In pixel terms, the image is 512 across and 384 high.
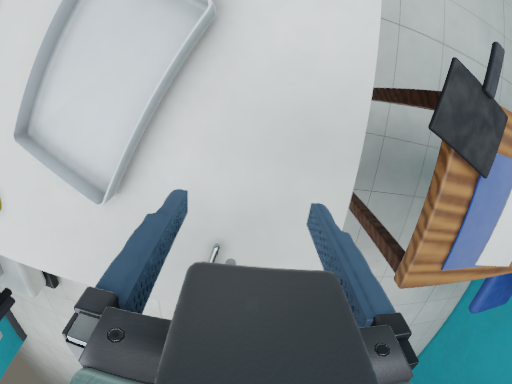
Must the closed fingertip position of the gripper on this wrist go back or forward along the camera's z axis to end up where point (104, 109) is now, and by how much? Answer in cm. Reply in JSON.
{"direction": "forward", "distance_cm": 4.5}

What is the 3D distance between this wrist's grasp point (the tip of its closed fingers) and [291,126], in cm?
10.0

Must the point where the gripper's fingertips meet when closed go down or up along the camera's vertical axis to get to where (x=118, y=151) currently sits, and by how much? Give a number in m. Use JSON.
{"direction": "up", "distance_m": 0.051}

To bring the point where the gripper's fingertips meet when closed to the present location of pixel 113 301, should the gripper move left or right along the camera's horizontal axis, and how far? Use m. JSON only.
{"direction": "left", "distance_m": 0.040}

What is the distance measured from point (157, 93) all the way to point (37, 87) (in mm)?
161

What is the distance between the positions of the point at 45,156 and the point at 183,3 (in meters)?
0.216

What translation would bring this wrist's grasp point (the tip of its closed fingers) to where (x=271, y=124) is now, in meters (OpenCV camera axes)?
(0.019, -0.072, 0.059)

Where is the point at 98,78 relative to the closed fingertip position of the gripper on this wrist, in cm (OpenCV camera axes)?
(-15.0, -12.2, 3.3)

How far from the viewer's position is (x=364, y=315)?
0.255ft

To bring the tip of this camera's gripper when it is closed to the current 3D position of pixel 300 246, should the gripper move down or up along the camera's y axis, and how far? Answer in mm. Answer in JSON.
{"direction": "down", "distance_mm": 50}

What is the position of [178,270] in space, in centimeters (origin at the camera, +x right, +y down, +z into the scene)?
(-9.3, 9.5, 28.9)

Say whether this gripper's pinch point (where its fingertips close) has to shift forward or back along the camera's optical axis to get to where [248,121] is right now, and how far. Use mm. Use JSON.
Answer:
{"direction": "forward", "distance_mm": 57}

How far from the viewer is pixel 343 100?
0.218m

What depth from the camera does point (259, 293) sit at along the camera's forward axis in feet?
0.138

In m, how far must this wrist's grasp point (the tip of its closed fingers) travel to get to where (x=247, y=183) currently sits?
0.082

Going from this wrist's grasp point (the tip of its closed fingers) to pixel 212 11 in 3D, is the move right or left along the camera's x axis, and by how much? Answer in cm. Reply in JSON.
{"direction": "left", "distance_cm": 3.0}

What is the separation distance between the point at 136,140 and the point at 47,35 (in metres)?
0.154

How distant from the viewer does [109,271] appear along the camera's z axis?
81 millimetres

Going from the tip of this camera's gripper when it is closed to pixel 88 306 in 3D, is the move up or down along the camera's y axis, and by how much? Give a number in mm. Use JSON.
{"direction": "down", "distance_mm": 25}

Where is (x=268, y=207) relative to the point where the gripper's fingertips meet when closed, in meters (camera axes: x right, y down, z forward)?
(0.017, 0.005, 0.090)
